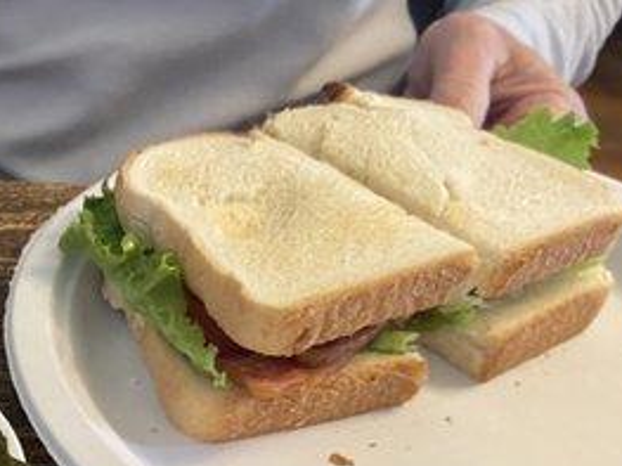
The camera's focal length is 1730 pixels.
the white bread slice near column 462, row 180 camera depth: 22 in
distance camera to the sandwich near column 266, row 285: 20 in
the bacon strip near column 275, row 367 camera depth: 20 in
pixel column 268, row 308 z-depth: 20 in
